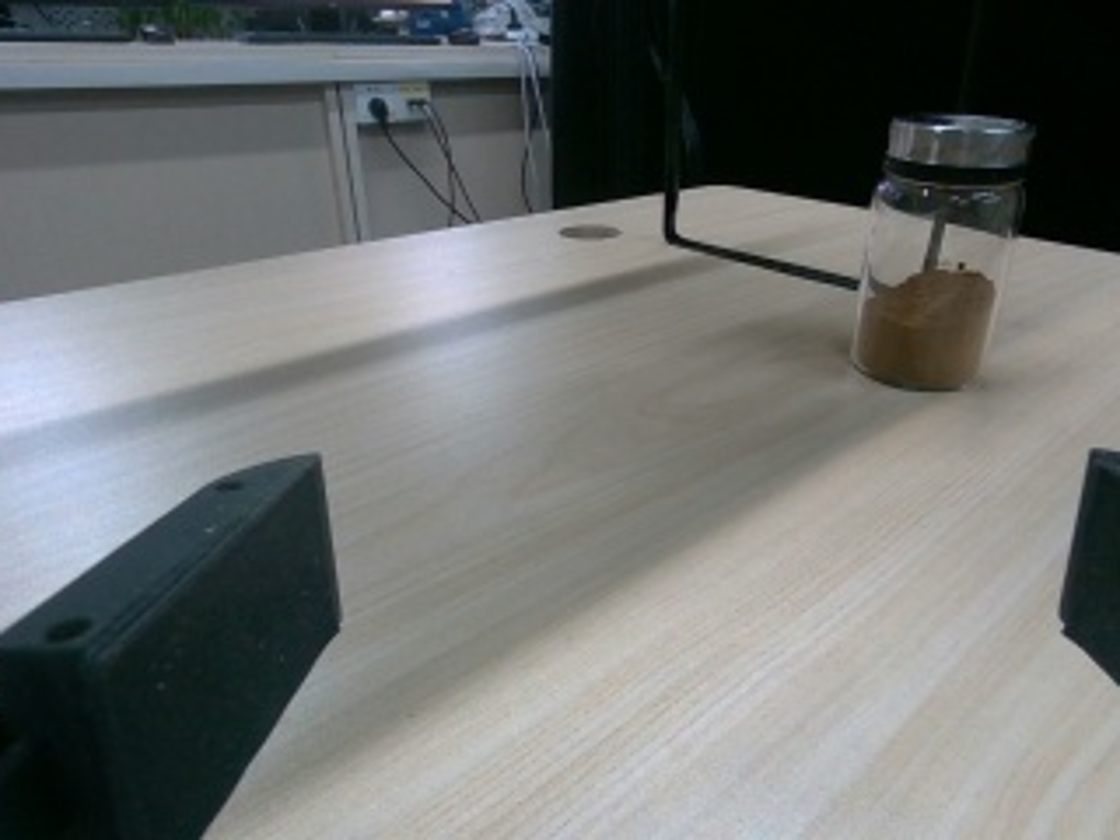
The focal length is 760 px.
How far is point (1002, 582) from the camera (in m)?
0.215
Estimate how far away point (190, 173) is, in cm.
142.9
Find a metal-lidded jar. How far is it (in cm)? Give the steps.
Position in the image: (950, 197)
Endpoints: (921, 390), (960, 116)
Size in the image = sqrt((960 - 921)^2 + (390 - 116)^2) = 277 px
True size: about 11.1 cm
Distance from the camera = focal length * true size / size in the image = 760 * 11.1 / 277 = 30.5 cm
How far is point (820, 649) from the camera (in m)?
0.190
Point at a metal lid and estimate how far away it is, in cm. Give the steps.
Position in the image: (960, 141)
Endpoints: (890, 141), (1030, 141)
Size in the image = 1030 - 890 = 140 px
True size: about 5.2 cm
Distance from the camera = focal length * true size / size in the image = 760 * 5.2 / 140 = 28.2 cm
